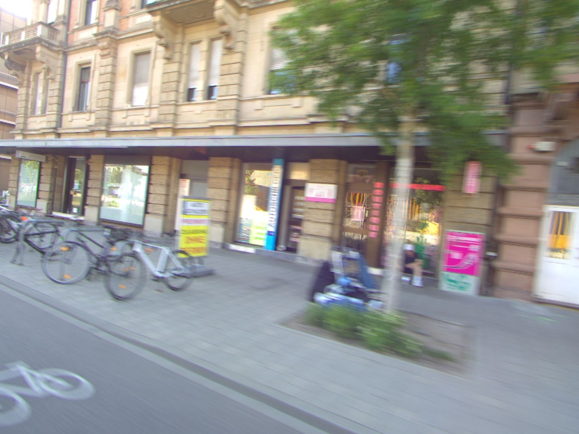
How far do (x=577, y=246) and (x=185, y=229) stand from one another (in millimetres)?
8571

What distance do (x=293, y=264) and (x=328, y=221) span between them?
159 centimetres

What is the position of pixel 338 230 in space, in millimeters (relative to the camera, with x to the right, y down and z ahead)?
(1447, 402, 10722)

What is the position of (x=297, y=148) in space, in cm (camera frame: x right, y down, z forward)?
(20, -176, 959)

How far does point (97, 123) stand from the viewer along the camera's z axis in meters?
16.0

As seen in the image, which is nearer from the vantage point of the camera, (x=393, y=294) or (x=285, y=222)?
(x=393, y=294)

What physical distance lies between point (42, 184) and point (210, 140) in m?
12.7

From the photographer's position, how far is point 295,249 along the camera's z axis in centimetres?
1181

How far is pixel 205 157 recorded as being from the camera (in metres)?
12.9

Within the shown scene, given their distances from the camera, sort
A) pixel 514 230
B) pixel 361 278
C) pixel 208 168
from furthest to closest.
pixel 208 168 > pixel 514 230 > pixel 361 278

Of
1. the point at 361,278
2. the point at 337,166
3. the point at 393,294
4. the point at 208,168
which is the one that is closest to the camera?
the point at 393,294

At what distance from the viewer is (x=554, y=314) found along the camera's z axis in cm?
740

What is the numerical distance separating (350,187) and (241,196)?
423 centimetres

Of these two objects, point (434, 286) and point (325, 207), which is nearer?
point (434, 286)

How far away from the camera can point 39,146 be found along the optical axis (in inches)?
594

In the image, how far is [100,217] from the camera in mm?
15583

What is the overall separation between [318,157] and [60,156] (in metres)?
14.5

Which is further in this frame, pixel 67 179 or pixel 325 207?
pixel 67 179

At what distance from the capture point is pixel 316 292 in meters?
6.16

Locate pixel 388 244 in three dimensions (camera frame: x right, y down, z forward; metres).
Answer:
(2.82, 0.77, 10.37)

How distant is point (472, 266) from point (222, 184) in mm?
8043

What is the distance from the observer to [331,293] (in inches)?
241

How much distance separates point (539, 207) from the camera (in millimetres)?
8326
